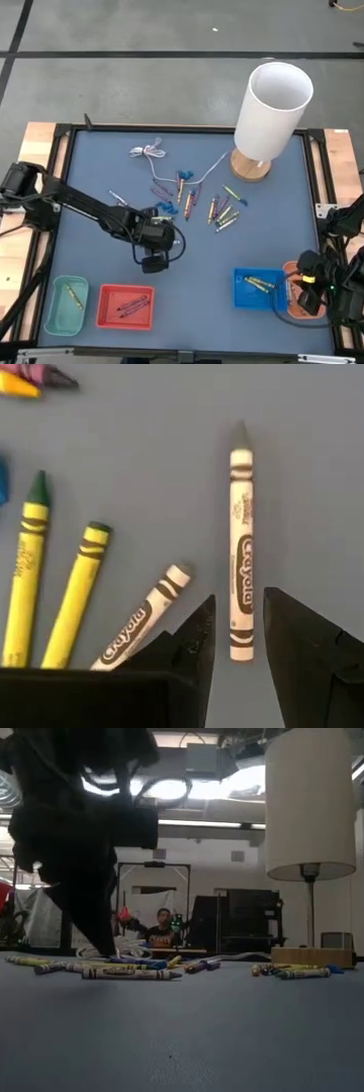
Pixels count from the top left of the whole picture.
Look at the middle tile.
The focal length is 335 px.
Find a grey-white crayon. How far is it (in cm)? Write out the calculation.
Pixel: (240, 533)
Edges: (242, 423), (242, 661)
Size in the image = 661 − 423 = 238 px
Real size ≈ 9.1 cm
Depth = focal length × real size / size in the image = 335 × 9.1 / 238 = 12.8 cm
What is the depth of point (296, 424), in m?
0.130
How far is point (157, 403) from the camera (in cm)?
13.4
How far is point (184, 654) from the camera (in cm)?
6.3
